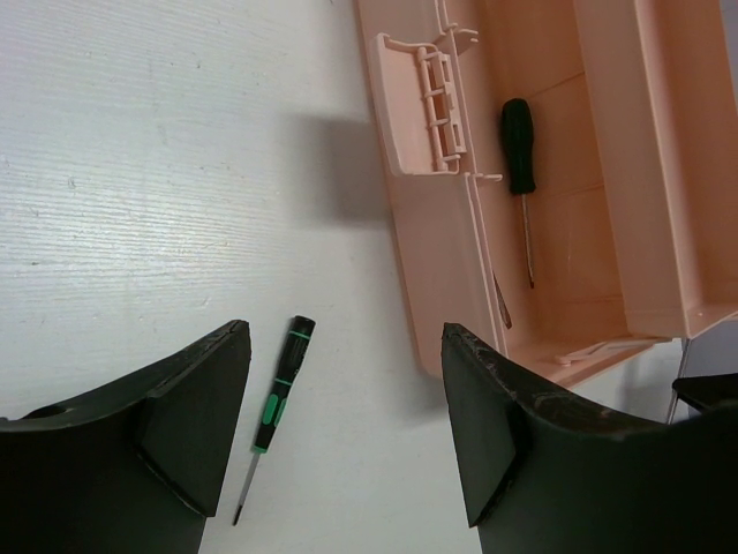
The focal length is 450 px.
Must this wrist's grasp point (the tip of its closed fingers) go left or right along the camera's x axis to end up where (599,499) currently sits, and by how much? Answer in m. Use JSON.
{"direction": "right", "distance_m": 0.035}

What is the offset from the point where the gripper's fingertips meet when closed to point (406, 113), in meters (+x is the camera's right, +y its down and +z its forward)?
(0.035, -0.125, 0.141)

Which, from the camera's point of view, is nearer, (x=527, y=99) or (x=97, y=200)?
(x=97, y=200)

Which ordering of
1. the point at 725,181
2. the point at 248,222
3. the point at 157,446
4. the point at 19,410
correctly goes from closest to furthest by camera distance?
the point at 157,446 → the point at 19,410 → the point at 248,222 → the point at 725,181

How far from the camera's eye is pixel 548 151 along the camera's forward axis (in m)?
0.452

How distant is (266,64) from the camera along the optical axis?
0.346 meters

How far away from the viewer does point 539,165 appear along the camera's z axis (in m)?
0.463

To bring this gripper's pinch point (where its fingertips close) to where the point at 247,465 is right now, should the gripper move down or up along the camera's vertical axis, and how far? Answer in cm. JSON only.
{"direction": "down", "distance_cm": 11.1}

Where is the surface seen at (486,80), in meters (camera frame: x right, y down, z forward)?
(0.131, -0.210, 0.469)

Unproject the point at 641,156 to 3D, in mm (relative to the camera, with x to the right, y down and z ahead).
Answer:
(208, -92, 331)

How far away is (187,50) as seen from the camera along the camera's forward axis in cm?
31.3

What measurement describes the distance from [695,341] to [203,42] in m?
0.786

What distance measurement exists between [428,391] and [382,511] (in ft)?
0.346

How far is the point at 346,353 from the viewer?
361 millimetres

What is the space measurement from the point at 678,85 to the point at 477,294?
317mm

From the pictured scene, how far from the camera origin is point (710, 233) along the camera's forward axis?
418mm

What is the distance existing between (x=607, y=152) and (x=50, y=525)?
1.307 feet

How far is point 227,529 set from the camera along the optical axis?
30.1 centimetres

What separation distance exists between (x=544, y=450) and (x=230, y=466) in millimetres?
285

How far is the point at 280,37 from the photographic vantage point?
0.354 meters

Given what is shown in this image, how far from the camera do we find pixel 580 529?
6.0cm

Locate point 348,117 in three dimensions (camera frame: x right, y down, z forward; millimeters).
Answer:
(-10, -139, 382)

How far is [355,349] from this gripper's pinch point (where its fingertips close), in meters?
0.220

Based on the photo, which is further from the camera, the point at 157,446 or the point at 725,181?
the point at 725,181

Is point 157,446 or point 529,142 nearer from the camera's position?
point 157,446

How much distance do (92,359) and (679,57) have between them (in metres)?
0.546

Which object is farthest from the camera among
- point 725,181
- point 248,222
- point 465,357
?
point 725,181
